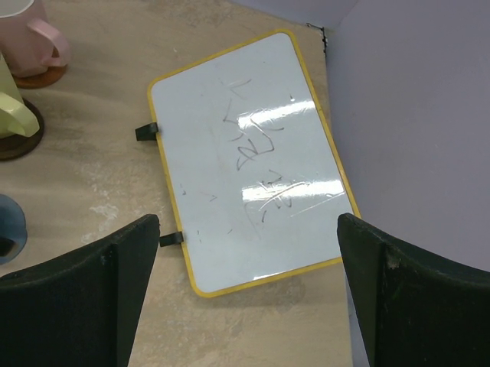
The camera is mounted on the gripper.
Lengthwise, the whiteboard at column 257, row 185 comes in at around 29.4 cm.
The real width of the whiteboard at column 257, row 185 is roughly 20.3 cm.
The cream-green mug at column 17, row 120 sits 28.0 cm from the camera.
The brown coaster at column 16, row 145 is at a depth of 35.5 cm.
